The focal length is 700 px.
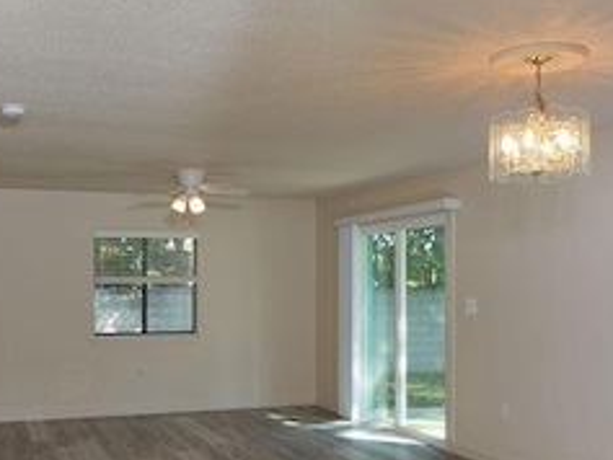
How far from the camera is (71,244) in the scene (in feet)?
23.1

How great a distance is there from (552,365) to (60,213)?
4826mm

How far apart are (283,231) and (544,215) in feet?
11.8

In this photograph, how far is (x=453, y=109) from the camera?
3.99 metres

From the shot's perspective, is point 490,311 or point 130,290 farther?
point 130,290

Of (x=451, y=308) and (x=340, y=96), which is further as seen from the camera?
(x=451, y=308)

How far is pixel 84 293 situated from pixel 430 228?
3.51m

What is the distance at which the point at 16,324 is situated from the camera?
22.2 feet

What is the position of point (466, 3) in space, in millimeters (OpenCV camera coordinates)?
(528, -748, 2542)

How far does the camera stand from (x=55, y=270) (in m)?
6.95

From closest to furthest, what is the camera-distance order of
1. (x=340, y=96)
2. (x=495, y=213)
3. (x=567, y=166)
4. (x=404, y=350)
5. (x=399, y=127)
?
(x=567, y=166) < (x=340, y=96) < (x=399, y=127) < (x=495, y=213) < (x=404, y=350)

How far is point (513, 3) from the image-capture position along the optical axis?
2552mm

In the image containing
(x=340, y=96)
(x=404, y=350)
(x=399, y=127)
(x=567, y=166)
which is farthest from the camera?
(x=404, y=350)

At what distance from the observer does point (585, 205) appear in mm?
4657

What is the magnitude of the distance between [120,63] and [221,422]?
4550 millimetres

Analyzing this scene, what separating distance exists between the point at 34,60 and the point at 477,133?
2.71m

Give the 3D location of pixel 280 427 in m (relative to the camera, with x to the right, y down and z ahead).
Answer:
(-0.26, 1.92, 6.59)

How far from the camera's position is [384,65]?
3195 millimetres

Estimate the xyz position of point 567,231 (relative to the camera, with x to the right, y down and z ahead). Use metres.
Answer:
(1.68, 0.04, 4.77)

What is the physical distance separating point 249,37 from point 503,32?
0.95m

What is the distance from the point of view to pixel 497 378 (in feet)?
17.3

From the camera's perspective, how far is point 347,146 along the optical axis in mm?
4905

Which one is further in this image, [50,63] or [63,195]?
[63,195]
